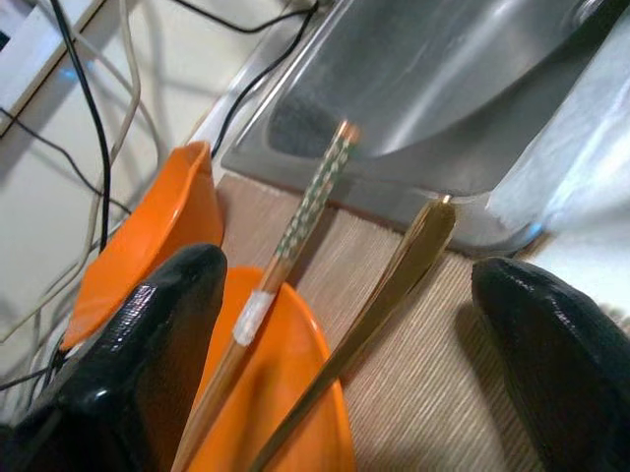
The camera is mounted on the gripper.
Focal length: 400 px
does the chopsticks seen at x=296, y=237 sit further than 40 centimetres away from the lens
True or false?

False

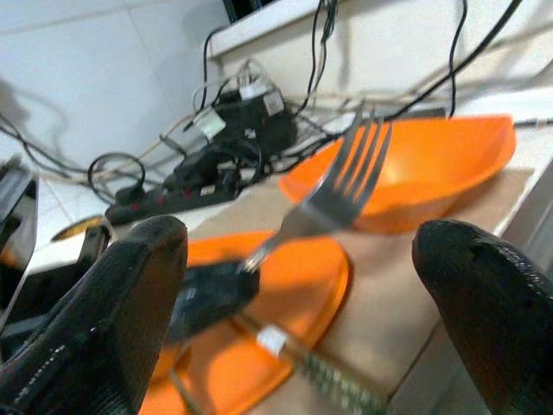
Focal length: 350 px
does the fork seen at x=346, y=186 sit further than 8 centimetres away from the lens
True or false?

True

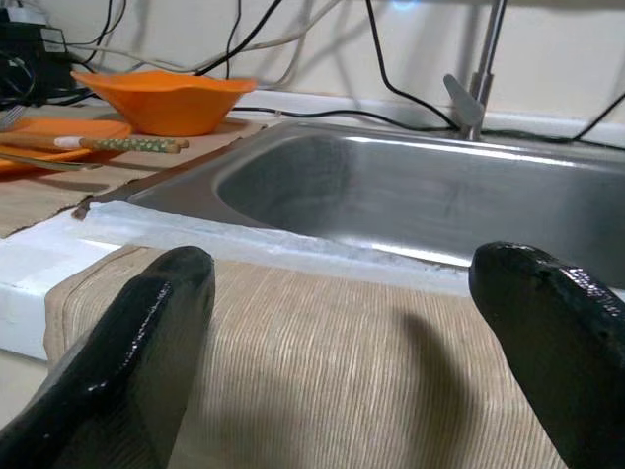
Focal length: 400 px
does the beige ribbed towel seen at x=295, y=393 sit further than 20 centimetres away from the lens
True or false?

False

